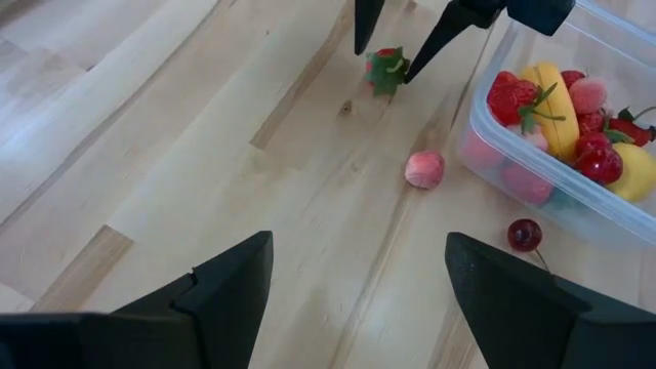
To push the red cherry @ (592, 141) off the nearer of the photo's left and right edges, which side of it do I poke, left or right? left
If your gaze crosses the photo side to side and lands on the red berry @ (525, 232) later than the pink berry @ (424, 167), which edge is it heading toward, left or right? right
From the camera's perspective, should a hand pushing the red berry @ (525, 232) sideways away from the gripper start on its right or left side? left
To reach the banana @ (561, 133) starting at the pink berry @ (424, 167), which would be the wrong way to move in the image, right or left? left
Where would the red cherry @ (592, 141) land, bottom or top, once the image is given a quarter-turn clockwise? bottom
